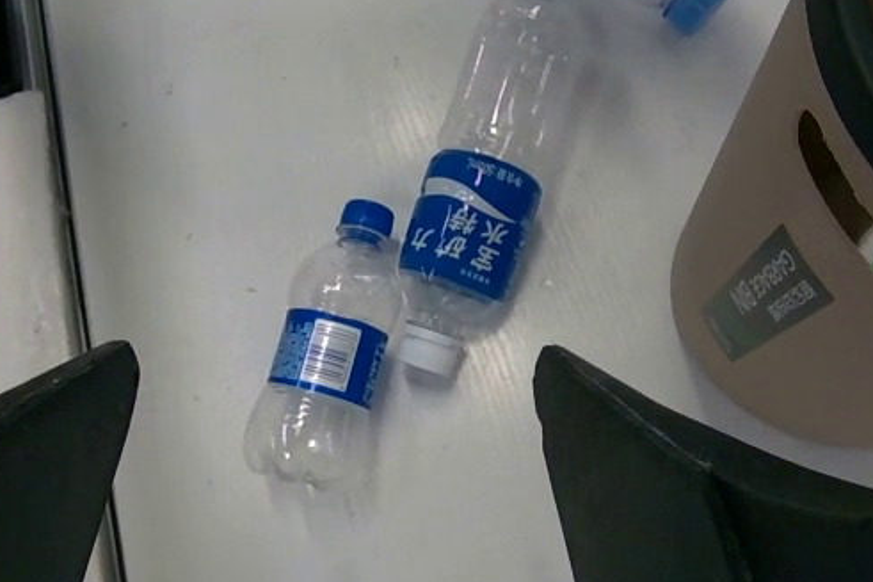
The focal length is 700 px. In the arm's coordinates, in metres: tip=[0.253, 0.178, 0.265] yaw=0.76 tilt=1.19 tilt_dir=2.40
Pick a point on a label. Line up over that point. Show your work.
Label: pixel (475, 209)
Spot straight below the gripper: (428, 445)
Error right in the picture ≈ 0.031 m
Error up in the picture ≈ 0.113 m
Picture right, in the arm's axes = (cos(yaw), sin(yaw)) = (cos(0.76), sin(0.76)) = (0.725, 0.689)
Picture up, in the arm's axes = (-sin(yaw), cos(yaw)) = (-0.689, 0.725)
Move = error right × picture right + error up × picture up = 0.031 × (0.725, 0.689) + 0.113 × (-0.689, 0.725) = (-0.055, 0.103) m
Goal = tip + move = (0.253, 0.178) + (-0.055, 0.103) = (0.198, 0.281) m
Length of the move = √((-0.055)² + 0.103²) = 0.117 m
Lined up before the move (within 0.02 m)? 0.117 ≥ 0.02, so no
